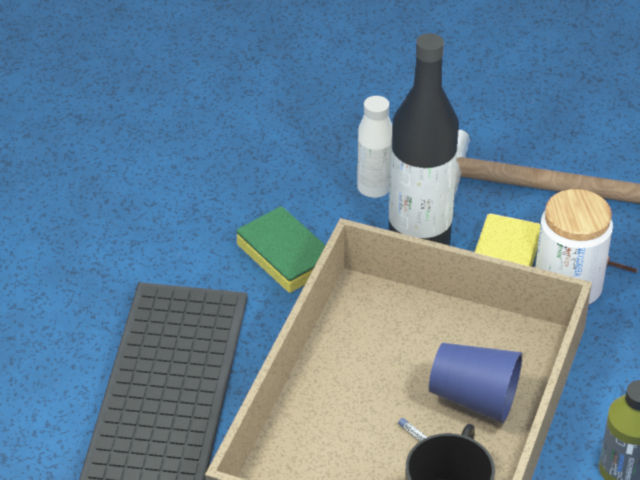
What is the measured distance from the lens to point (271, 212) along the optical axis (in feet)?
6.72

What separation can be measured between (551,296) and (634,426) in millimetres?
246

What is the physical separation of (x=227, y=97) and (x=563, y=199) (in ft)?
1.76

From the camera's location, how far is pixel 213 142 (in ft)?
7.15

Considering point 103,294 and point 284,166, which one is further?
point 284,166

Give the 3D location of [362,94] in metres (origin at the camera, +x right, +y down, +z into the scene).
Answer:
(0.057, -0.194, 2.249)

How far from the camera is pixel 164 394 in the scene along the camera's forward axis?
6.071 feet

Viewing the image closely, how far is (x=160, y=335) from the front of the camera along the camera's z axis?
1917 mm

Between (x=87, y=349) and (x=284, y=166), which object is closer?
(x=87, y=349)

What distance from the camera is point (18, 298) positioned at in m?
1.98

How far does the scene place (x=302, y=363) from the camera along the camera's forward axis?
1.90m

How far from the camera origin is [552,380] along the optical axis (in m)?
1.79

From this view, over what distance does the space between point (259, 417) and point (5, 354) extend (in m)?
0.32

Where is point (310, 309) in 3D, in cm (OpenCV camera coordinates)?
(-1.1, 7.8, 190.6)

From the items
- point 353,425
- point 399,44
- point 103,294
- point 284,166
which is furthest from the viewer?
point 399,44

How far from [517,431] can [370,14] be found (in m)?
0.77

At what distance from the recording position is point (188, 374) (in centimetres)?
187.1
